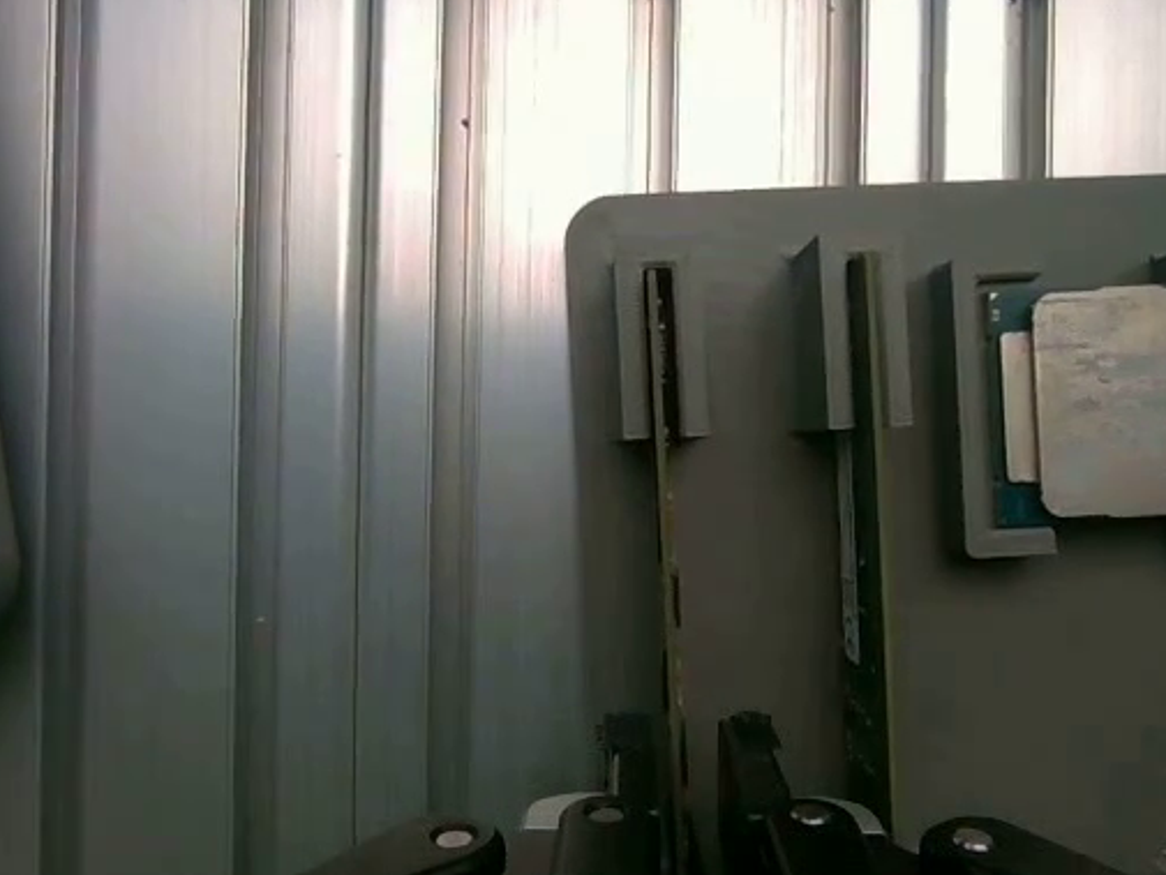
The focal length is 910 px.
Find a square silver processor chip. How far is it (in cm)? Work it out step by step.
Position in the image: (1144, 372)
Opposite edges: (1139, 286), (1145, 515)
Apparent size = sqrt((1145 - 1139)^2 + (515 - 286)^2) = 229 px
True size ≈ 4.3 cm
Distance from the camera = focal length * true size / apparent size = 910 * 4.3 / 229 = 17.1 cm
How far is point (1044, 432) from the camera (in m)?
0.170
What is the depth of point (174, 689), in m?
0.185
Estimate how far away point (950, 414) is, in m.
0.176
